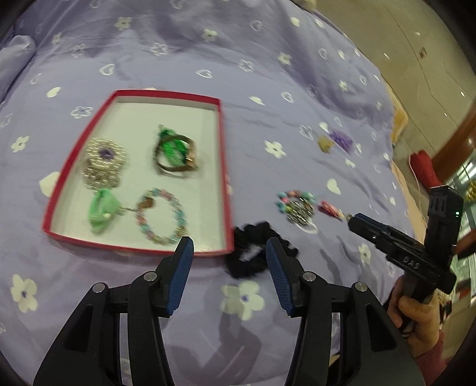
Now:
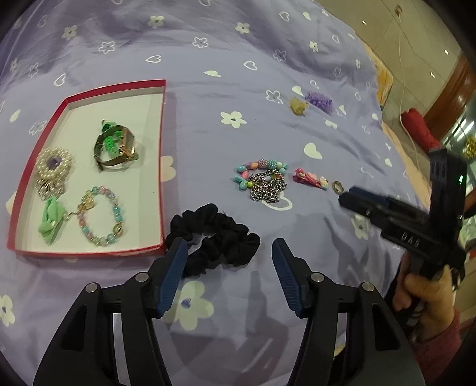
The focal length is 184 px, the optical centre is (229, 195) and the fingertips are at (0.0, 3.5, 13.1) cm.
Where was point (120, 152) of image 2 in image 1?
[184, 162]
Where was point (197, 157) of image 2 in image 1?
[248, 179]
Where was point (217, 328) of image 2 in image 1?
[266, 320]
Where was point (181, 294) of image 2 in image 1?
[240, 290]
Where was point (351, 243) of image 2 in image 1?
[357, 266]
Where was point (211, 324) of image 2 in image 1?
[262, 317]
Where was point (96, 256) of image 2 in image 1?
[155, 253]
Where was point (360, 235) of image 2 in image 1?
[364, 260]
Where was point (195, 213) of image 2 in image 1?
[256, 227]
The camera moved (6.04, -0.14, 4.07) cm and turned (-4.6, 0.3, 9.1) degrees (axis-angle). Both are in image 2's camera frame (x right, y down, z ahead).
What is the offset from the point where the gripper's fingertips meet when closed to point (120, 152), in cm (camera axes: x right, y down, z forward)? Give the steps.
In image 1: (184, 162)
Lens distortion: too large to triangulate
Depth by eye ≈ 18.0 cm
Right of the camera ≈ -12.6 cm
Down from the camera ≈ -4.9 cm
Offset = (right, down, depth) - fingertips = (-12.6, -4.9, 18.0) - (0.0, 3.5, 13.1) = (-12.6, -8.4, 4.9) cm
Is that point where the fingertips would close? no
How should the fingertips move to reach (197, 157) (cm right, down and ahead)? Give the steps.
In image 1: (248, 179)
Lens distortion: small
Without the rotation = (248, 179) rotated by (4.6, -0.3, -9.1) degrees = (243, 161)
Parallax in x = 243 - 197 = 46 px
Pixels from centre = 243 - 229 = 14 px
Depth = (focal length × move right - pixels from centre × move ahead) / parallax = (184 × 6.04 - 14 × 4.07) / 46 = (1111.36 - 56.98) / 46 = 1054.38 / 46 = 22.9 cm
Right of the camera = (x - centre x) × depth / focal length = (197 - 229) × 22.9 / 184 = -4.0 cm
Down from the camera = (y - centre y) × depth / focal length = (157 - 195) × 22.9 / 184 = -4.7 cm
Offset = (right, down, depth) - fingertips = (-4.0, -4.7, 22.9) - (0.0, 3.5, 13.1) = (-4.0, -8.2, 9.8) cm
Is that point where the fingertips would close? no
